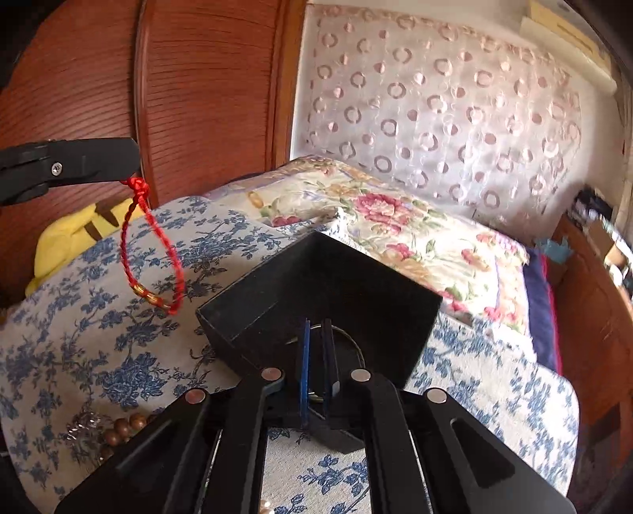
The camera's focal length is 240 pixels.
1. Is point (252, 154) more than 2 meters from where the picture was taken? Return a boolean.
False
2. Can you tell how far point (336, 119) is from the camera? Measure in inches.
71.5 inches.
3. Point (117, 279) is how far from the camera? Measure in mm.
219 millimeters.
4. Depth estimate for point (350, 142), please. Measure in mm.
1875 millimeters.
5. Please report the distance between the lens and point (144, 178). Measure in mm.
675 millimeters.
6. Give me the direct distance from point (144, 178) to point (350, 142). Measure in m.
1.682 meters.
